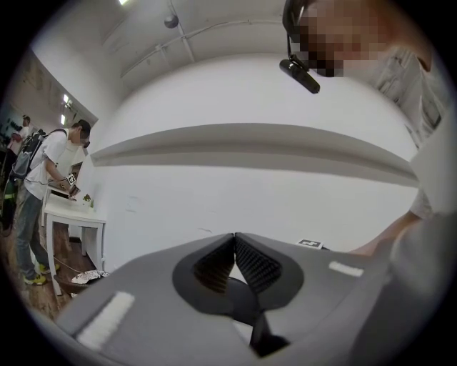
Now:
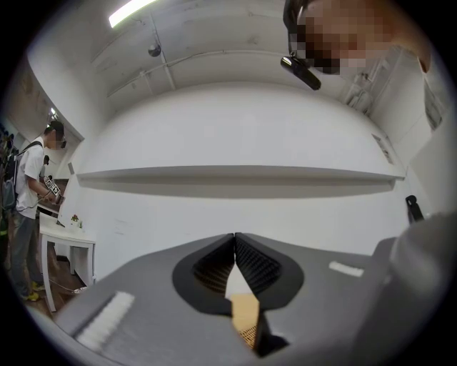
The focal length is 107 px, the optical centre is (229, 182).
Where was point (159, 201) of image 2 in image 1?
[179, 172]
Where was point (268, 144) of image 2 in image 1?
[314, 108]
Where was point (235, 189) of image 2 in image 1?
[276, 159]
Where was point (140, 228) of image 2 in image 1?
[155, 204]
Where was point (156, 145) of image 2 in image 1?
[178, 108]
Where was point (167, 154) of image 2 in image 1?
[191, 114]
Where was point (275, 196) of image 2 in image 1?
[322, 170]
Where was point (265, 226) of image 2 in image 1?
[311, 206]
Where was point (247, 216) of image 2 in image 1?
[290, 192]
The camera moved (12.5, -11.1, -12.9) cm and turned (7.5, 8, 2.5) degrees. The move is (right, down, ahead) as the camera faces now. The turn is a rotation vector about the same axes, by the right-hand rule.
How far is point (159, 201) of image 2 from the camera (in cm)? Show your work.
In image 1: (179, 172)
Lens distortion: too large to triangulate
Depth by eye ≈ 70.6 cm
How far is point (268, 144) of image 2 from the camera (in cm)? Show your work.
In image 1: (314, 108)
Lens distortion: too large to triangulate
Depth by eye ≈ 67.0 cm
